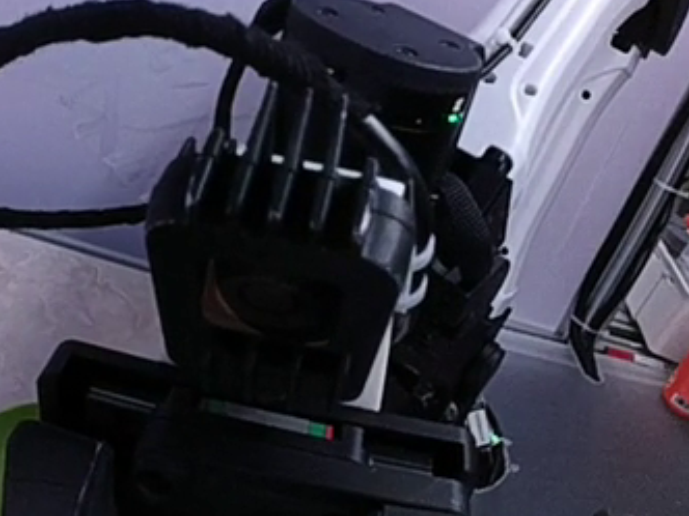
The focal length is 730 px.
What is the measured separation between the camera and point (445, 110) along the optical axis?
18.7 centimetres

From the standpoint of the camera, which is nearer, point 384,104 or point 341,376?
point 341,376

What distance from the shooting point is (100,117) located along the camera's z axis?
0.645 m

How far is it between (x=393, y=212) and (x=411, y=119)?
100 millimetres

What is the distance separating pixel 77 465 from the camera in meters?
0.134

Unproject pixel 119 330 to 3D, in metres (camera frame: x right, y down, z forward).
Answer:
(-0.175, 0.058, 0.555)

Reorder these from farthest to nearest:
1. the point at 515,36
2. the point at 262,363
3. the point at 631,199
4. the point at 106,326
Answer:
1. the point at 631,199
2. the point at 106,326
3. the point at 515,36
4. the point at 262,363

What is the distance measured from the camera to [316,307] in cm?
10.0

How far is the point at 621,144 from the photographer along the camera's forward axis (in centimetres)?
68.9

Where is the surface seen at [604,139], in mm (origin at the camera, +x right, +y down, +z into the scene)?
(258, -112, 687)

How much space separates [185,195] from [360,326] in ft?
0.102

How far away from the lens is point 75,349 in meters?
0.159

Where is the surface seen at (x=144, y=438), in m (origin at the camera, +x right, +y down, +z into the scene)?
(-0.040, 0.037, 0.142)

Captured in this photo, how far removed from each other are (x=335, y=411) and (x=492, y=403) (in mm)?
519

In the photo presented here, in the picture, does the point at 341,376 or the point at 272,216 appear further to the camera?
the point at 341,376

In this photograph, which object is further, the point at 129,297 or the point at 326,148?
the point at 129,297

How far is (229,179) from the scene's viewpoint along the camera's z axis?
9.0 cm

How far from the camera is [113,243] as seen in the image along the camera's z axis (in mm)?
657

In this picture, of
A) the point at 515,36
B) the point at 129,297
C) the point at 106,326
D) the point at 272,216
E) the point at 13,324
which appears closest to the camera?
the point at 272,216

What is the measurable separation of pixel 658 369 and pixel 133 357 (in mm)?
781

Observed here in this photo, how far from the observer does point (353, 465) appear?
0.144 meters

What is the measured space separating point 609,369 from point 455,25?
1.337 ft

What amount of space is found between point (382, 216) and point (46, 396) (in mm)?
98
